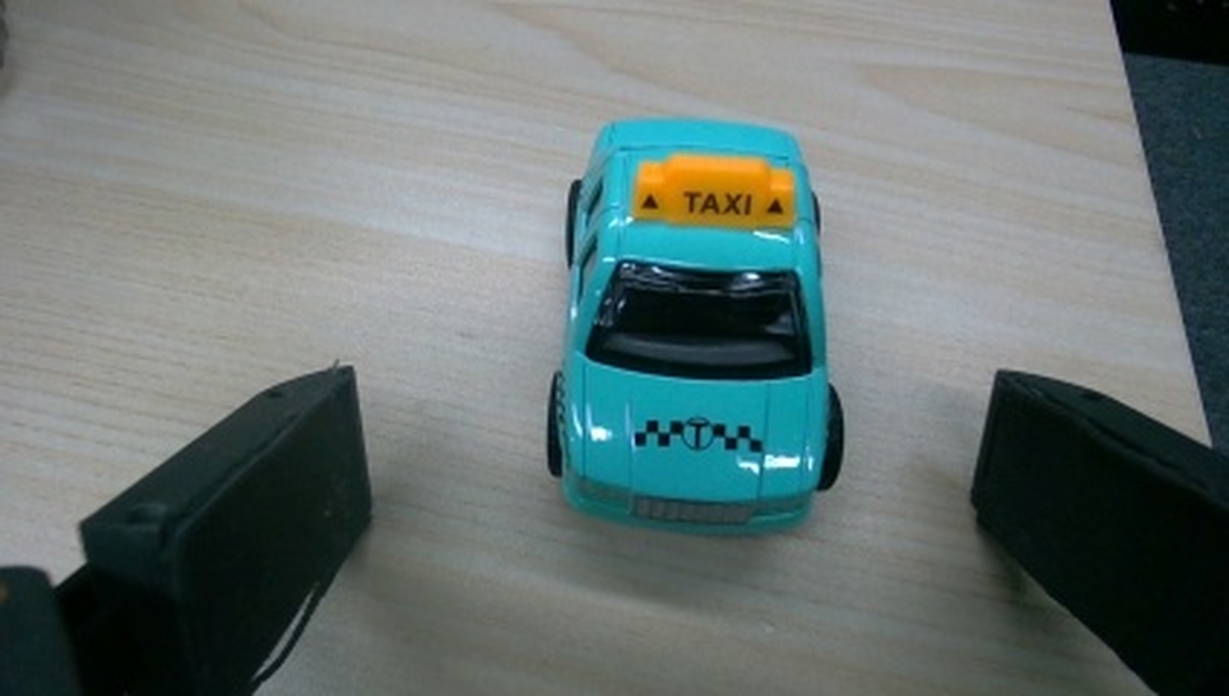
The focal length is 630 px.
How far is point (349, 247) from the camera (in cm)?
12.1
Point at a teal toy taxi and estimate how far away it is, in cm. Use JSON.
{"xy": [697, 427], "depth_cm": 7.9}
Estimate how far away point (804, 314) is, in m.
0.080
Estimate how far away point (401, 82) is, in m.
0.142
